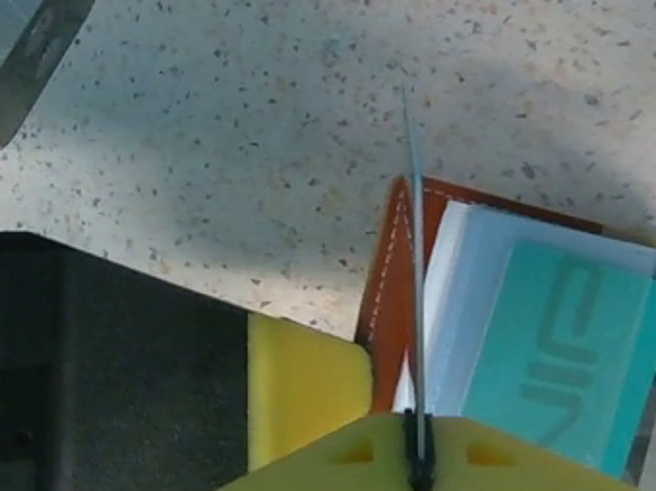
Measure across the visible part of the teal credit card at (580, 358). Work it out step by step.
Real span ≈ 4.6 cm
Edges: (489, 329), (652, 382)
Span in pixels = √((652 − 489)² + (382 − 329)²) = 171 px
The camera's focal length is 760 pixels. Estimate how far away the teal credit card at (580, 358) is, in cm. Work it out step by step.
Depth = focal length × real span ÷ span in pixels = 760 × 4.6 ÷ 171 = 20.4 cm
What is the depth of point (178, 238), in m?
0.25
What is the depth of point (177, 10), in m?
0.26
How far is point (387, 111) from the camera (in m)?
0.23
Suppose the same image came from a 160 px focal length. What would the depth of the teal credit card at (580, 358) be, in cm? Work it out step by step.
Depth = focal length × real span ÷ span in pixels = 160 × 4.6 ÷ 171 = 4.3 cm
